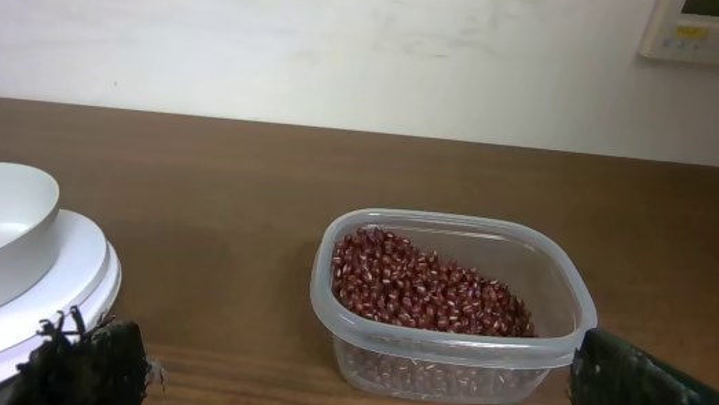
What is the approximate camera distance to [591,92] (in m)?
0.585

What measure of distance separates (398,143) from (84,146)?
1.252 feet

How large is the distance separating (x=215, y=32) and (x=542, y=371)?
531mm

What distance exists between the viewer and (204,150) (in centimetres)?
53.6

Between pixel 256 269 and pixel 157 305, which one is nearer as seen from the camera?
pixel 157 305

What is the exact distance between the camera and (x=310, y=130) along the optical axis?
0.618 meters

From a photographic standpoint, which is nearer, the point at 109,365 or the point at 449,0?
the point at 109,365

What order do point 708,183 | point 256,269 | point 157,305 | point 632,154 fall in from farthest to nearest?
1. point 632,154
2. point 708,183
3. point 256,269
4. point 157,305

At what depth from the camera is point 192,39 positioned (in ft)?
1.882

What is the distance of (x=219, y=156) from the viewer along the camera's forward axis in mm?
525

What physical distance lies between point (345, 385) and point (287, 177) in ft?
0.874

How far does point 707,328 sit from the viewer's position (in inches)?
13.70

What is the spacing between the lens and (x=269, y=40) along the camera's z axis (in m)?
0.571

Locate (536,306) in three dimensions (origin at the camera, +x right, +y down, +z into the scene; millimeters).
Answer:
(118, 69, 298)

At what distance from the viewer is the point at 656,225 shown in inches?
18.63

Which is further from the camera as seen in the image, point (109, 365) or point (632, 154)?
point (632, 154)

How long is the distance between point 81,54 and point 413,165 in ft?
1.527

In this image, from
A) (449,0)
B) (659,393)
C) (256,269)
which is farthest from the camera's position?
(449,0)

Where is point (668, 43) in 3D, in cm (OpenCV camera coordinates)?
(38.5, -19.8, 53.9)

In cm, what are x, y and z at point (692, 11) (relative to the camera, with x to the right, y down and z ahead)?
(40.0, -23.0, 51.8)

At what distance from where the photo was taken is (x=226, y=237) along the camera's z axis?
39.5cm

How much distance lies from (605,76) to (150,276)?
1.893 ft

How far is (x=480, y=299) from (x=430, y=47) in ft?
1.275
